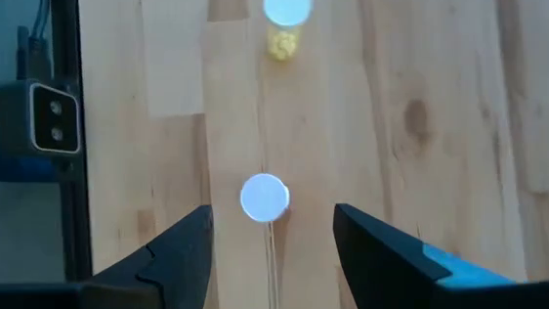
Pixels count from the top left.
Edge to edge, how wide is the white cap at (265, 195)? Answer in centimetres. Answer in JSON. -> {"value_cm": 2.6}
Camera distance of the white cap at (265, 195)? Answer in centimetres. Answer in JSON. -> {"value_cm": 17.5}
